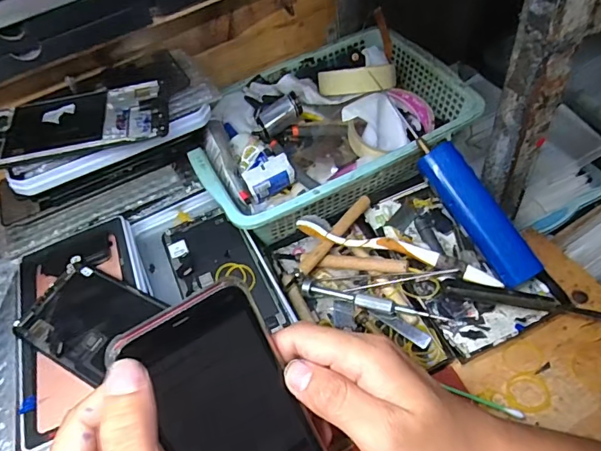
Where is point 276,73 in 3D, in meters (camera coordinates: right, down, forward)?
(-0.027, -0.169, 0.504)

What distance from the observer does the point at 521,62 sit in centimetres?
30.4

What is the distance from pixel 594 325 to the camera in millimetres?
355

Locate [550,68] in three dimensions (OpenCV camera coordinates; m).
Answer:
(0.163, -0.102, 0.295)

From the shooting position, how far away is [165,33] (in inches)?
16.75

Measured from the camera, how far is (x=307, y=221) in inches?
16.19

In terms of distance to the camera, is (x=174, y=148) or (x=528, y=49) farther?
(x=174, y=148)

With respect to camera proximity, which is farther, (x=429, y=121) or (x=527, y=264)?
(x=429, y=121)

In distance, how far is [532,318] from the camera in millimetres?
368

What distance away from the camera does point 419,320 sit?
372 millimetres

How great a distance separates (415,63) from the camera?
488 millimetres

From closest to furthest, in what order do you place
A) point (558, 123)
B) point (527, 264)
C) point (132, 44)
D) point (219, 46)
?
point (527, 264) < point (132, 44) < point (219, 46) < point (558, 123)

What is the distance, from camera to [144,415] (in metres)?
0.193

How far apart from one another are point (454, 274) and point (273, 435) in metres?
0.203

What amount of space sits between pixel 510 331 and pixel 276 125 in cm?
28.7

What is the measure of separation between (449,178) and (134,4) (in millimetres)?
279

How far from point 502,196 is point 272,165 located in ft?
0.683

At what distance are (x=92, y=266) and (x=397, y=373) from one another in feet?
0.901

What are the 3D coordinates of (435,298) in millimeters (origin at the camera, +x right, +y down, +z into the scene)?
(114, 62, 383)

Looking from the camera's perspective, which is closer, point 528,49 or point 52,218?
point 528,49

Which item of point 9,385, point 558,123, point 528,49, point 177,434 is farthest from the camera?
point 558,123

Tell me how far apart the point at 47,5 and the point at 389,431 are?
0.338 metres

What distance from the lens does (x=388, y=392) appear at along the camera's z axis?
23.4 cm
